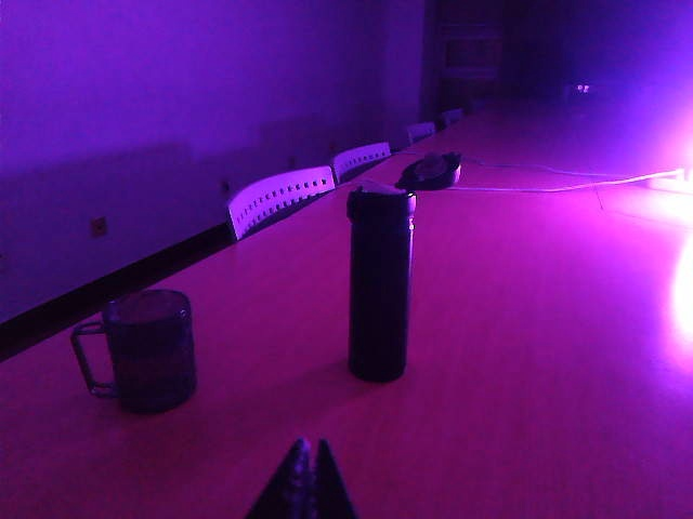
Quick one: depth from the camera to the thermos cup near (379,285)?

That's 49.2 cm.

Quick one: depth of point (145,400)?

That's 46.9 cm.

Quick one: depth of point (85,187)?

That's 237.7 cm.

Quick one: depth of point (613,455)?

That's 43.1 cm.

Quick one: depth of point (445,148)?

That's 212.2 cm.

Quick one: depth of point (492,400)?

That's 50.3 cm.

